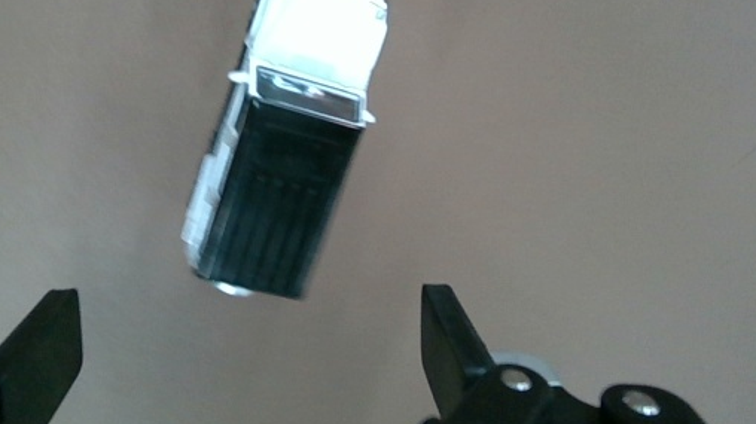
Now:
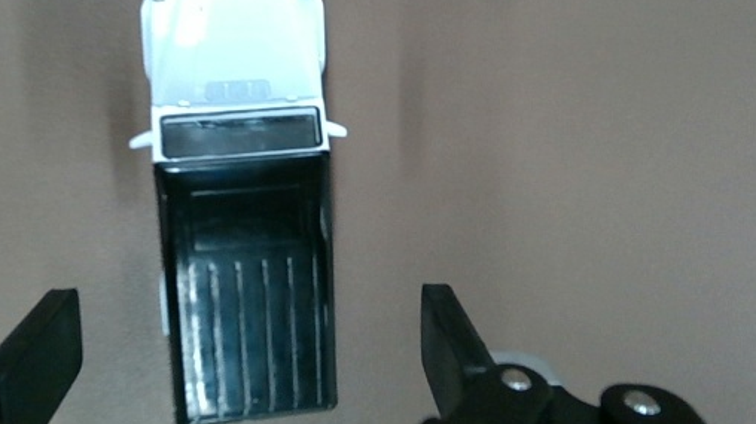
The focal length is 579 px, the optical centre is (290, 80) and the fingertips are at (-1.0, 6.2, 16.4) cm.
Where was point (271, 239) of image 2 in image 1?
[304, 172]
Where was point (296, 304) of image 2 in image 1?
[306, 221]
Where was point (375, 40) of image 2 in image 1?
[409, 63]
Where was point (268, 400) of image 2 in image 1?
[261, 278]
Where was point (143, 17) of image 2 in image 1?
out of view
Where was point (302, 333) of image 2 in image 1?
[301, 241]
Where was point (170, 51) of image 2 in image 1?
[277, 24]
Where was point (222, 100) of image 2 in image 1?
[300, 69]
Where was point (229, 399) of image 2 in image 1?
[234, 268]
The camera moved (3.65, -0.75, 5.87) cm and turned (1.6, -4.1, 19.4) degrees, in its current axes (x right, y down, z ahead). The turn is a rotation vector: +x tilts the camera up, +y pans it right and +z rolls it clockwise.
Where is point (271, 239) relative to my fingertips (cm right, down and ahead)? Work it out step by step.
Same point in image 1: (304, 172)
Lens distortion: small
Without the rotation = (304, 172) rotated by (-1.6, 4.1, -19.4) degrees = (378, 172)
Shift in x = 378 - 271 = 107 px
Pixels from centre = 378 - 290 = 88 px
Depth = (focal length × move right - pixels from centre × move ahead) / shift = (579 × 3.65 - 88 × 5.87) / 107 = (2113.35 - 516.56) / 107 = 1596.79 / 107 = 14.9 cm
Right of the camera = (x - centre x) × depth / focal length = (271 - 290) × 14.9 / 579 = -0.5 cm
Down from the camera = (y - centre y) × depth / focal length = (239 - 80) × 14.9 / 579 = 4.1 cm
From the fingertips = (right, down, depth) - fingertips = (-0.5, 4.1, 14.9) - (-1.0, 6.2, 16.4) = (0.5, -2.1, -1.5) cm
Is that point where the fingertips would close? no
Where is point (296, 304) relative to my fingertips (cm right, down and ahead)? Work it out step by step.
Same point in image 1: (306, 221)
Lens distortion: small
Without the rotation = (306, 221) rotated by (-1.6, 4.1, -19.4) degrees = (397, 219)
Shift in x = 397 - 296 = 101 px
Pixels from centre = 397 - 290 = 107 px
Depth = (focal length × move right - pixels from centre × move ahead) / shift = (579 × 3.65 - 107 × 5.87) / 101 = (2113.35 - 628.09) / 101 = 1485.26 / 101 = 14.7 cm
Right of the camera = (x - centre x) × depth / focal length = (296 - 290) × 14.7 / 579 = 0.2 cm
Down from the camera = (y - centre y) × depth / focal length = (304 - 80) × 14.7 / 579 = 5.7 cm
From the fingertips = (right, down, depth) - fingertips = (0.2, 5.7, 14.7) - (-1.0, 6.2, 16.4) = (1.2, -0.5, -1.7) cm
Is that point where the fingertips would close? yes
